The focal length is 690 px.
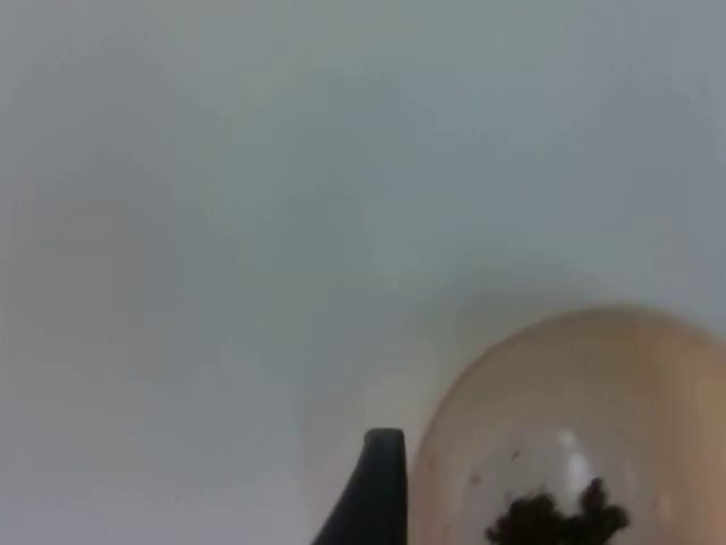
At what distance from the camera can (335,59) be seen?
300 millimetres

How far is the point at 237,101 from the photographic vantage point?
289 mm

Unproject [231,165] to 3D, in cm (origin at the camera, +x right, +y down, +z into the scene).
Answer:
(-5.5, -4.9, 28.4)

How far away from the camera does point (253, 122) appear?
0.949ft

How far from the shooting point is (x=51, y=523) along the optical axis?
0.249m

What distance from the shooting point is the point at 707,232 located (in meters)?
0.319

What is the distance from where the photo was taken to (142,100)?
0.926 ft

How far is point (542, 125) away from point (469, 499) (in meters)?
0.165

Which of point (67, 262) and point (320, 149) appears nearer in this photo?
point (67, 262)

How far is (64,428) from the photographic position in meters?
0.256

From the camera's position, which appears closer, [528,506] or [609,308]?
[528,506]

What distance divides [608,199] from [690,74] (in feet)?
0.257

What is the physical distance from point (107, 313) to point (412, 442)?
128 mm

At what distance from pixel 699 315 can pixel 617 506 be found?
0.093 m

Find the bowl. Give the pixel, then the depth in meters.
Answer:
(590, 397), 0.289 meters

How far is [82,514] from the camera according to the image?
252 millimetres

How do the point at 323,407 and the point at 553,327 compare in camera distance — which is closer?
the point at 323,407

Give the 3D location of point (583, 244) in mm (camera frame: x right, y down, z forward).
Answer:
(95, -18, 307)
